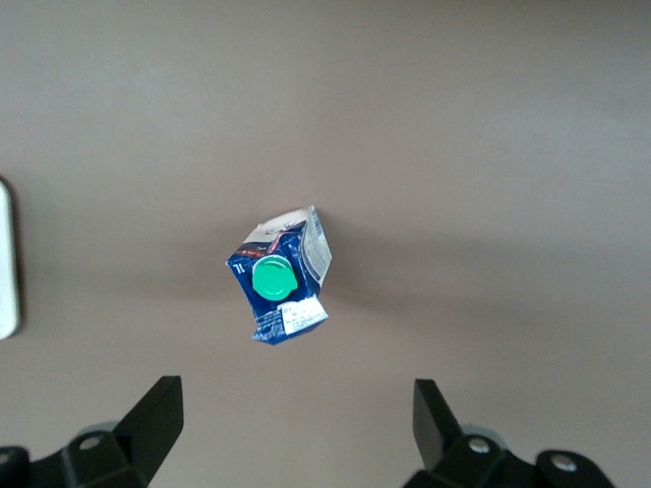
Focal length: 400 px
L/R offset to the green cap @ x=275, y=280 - left: 1.1 inches
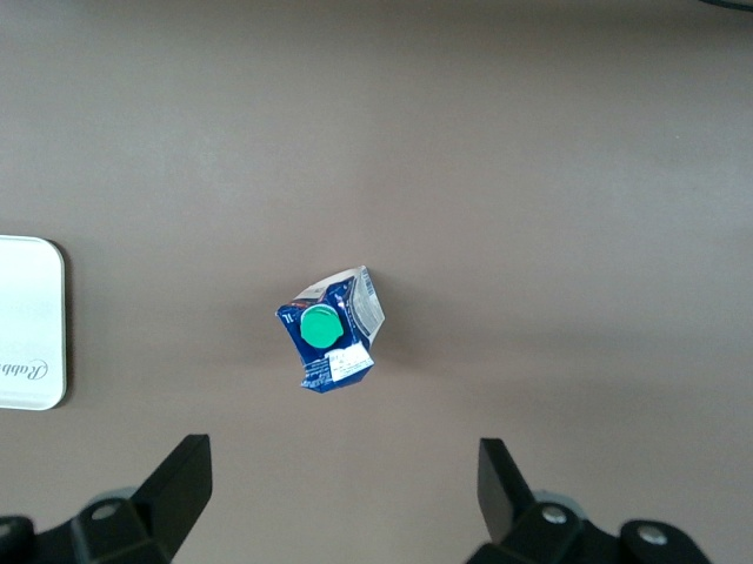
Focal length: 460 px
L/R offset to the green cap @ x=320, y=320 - left: 1.3 inches
